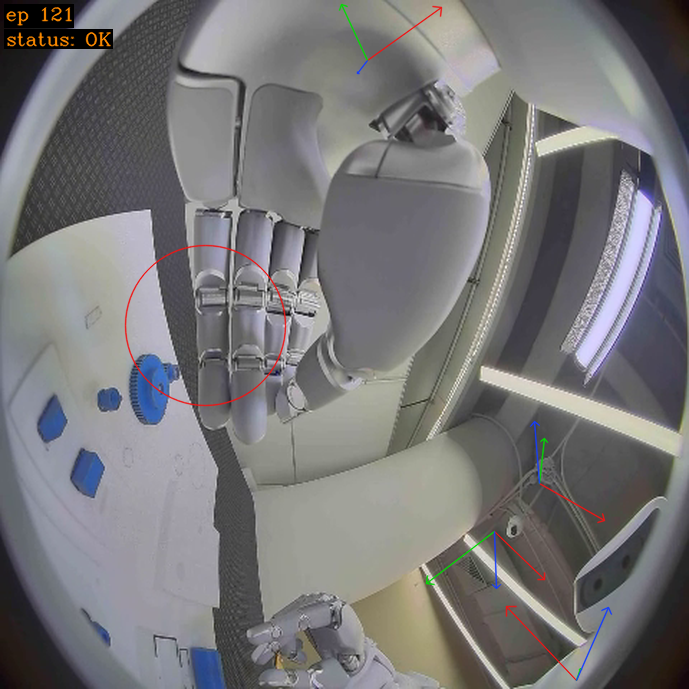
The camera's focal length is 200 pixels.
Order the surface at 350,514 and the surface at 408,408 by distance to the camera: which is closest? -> the surface at 350,514
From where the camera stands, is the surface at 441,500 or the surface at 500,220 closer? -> the surface at 441,500
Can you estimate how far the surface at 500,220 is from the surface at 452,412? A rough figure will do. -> 136 centimeters
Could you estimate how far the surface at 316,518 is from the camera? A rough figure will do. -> 87 centimeters
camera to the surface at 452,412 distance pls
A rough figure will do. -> 144 centimeters
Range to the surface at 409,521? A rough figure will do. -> 90 centimeters
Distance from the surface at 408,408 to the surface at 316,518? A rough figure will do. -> 118 centimeters
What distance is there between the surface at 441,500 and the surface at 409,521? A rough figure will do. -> 26 centimeters
